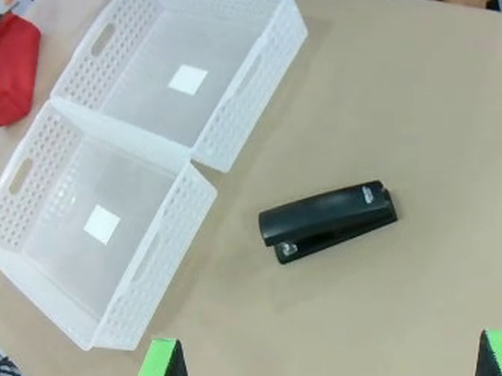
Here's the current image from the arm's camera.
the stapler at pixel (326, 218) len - 11.6 cm
